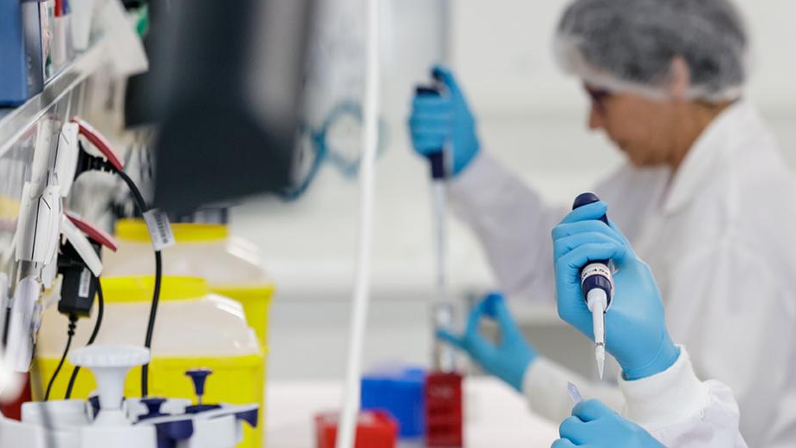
What's the depth to the yellow sharps container at pixel [172, 354]? Answer: 2.32 m
What's the depth to the blue nitrile glove at pixel [628, 300]? Answer: 2.34 m
What's the depth to the pipette held in gloved hand at pixel [597, 290]? Answer: 2.27 m
What's the depth to the spot at [646, 313]? Answer: 2.34 m
What's the depth to the spot at [62, 309]? Answer: 2.24 m
What's the depth to the spot at [733, 224]? Answer: 3.38 m
